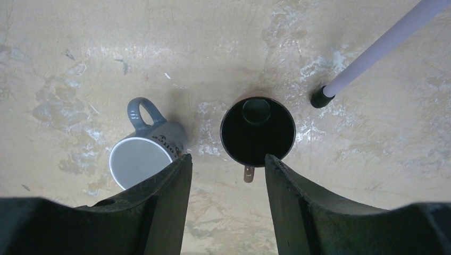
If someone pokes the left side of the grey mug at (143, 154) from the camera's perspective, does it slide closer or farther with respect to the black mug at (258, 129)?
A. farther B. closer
B
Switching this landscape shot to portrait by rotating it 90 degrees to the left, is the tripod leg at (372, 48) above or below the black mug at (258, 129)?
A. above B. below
A
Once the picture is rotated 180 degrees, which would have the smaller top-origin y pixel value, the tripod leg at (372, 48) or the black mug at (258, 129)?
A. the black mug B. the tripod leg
A
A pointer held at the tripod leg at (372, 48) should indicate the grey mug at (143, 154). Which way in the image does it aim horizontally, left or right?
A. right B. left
B
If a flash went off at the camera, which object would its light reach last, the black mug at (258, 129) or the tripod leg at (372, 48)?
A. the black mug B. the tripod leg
A
